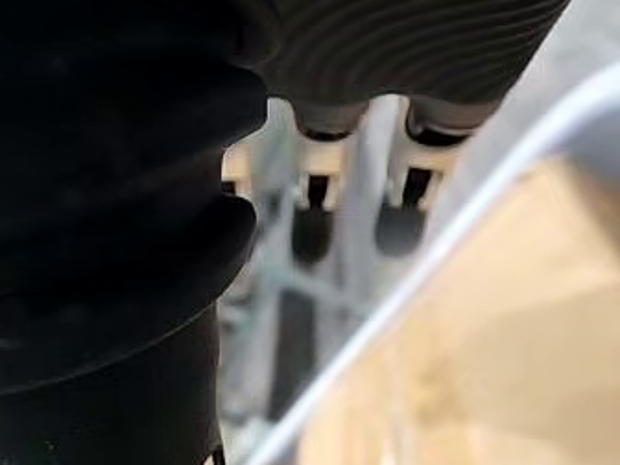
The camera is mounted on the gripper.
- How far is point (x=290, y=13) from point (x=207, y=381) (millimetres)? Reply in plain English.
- It comes to 46 millimeters.
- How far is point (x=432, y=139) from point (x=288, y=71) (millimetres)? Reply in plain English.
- It comes to 43 millimeters.
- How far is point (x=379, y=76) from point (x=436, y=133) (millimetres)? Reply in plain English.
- It comes to 33 millimeters.
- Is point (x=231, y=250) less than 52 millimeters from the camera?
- no
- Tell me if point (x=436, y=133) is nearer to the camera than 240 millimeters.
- yes
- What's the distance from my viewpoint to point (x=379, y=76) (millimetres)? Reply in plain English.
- Roughly 84 millimeters from the viewpoint.
